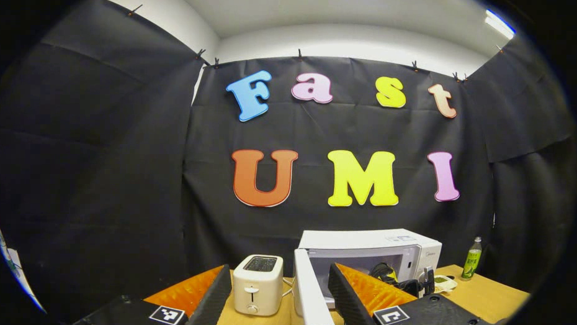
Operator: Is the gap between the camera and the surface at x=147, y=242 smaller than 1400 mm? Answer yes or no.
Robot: Yes.
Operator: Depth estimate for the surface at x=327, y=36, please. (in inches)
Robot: About 49.8 in.
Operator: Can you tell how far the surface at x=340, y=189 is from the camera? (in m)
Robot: About 0.813 m.
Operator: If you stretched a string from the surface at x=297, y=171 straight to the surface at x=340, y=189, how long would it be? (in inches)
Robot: About 8.1 in.
